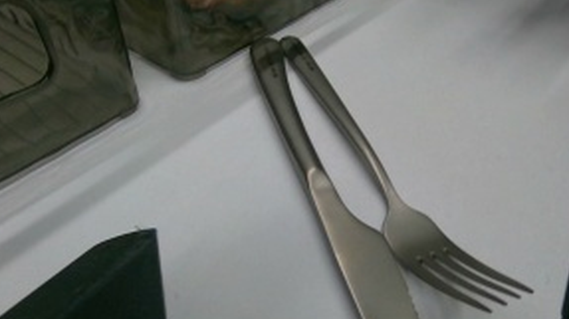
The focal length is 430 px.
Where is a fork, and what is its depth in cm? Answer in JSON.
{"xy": [425, 252], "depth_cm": 16.1}
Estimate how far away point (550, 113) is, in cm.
23.3
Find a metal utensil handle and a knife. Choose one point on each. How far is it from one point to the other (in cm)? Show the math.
Metal utensil handle: at (302, 62), depth ≈ 23.3 cm
Knife: at (369, 270), depth ≈ 15.4 cm
Offset in the image plane ≈ 10.7 cm
Depth offset = 23.3 − 15.4 = 7.9 cm
Distance = √(offset in the image plane² + depth offset²) = √(10.7² + 7.9²) = 13.3 cm
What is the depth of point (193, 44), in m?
0.206
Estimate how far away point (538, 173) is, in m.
0.201
